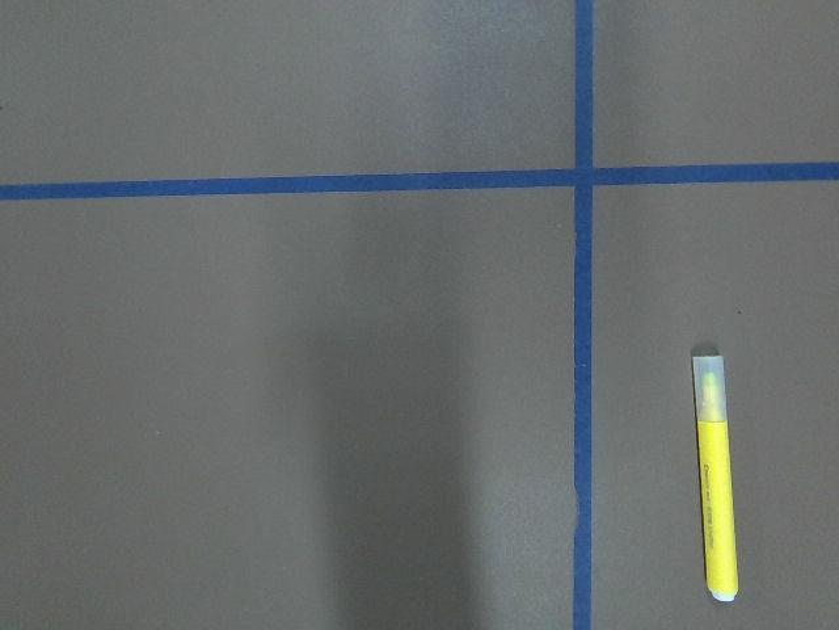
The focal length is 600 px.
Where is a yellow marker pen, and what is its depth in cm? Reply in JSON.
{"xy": [709, 370], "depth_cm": 34.1}
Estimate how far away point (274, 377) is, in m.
0.38
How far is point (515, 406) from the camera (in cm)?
36.1
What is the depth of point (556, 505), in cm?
35.8
